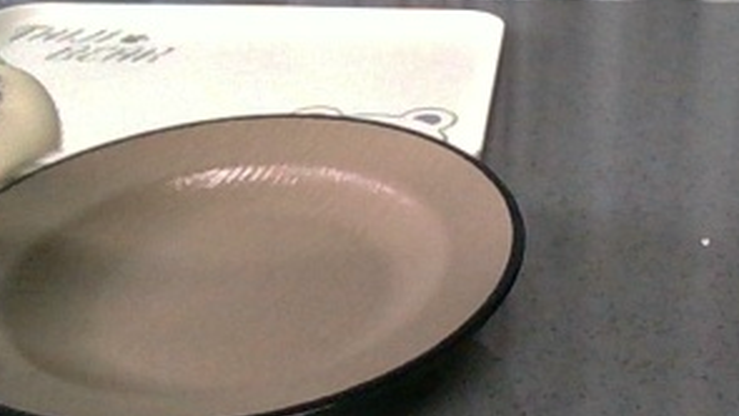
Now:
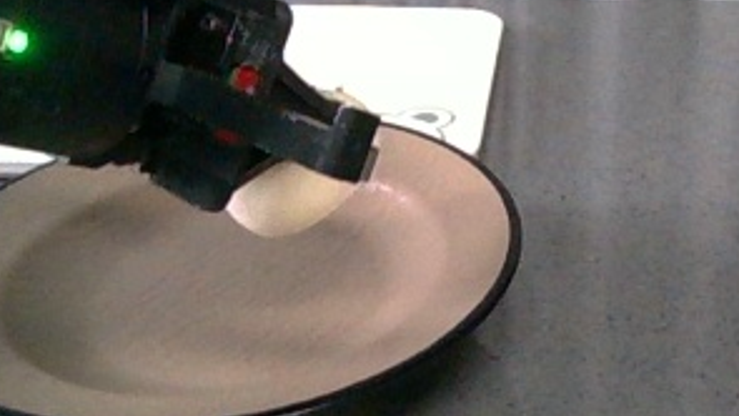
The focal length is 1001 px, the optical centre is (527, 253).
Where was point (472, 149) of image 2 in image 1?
[474, 150]
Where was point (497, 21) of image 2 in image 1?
[499, 22]
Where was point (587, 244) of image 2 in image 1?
[589, 245]
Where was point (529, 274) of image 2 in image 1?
[532, 275]
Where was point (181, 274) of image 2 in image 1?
[184, 275]
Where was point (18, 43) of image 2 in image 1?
moved
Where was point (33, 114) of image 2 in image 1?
moved
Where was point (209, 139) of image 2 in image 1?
moved
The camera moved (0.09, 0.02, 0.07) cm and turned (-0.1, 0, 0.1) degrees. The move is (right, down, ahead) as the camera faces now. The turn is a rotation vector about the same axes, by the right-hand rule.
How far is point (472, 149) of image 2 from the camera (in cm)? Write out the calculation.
In image 1: (474, 150)
Lens distortion: small
Corrected for the turn = (474, 150) rotated by (0.1, 0, -0.1) degrees = (474, 148)
Parallax in x = 474 - 472 = 2 px, too small to triangulate
Estimated depth ≈ 54.0 cm
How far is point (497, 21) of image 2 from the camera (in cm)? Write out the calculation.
In image 1: (499, 22)
Lens distortion: small
Corrected for the turn = (499, 22) rotated by (0.1, 0, -0.1) degrees = (499, 20)
Parallax in x = 499 - 497 = 2 px, too small to triangulate
Estimated depth ≈ 72.2 cm
